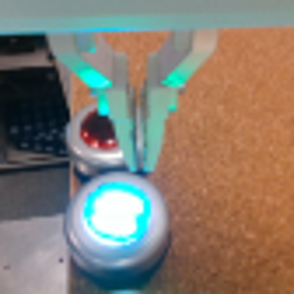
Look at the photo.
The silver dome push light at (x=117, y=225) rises 4.5cm from the work surface.
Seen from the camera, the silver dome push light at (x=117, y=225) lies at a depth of 22.6cm.
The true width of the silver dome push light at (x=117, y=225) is 6.1cm.
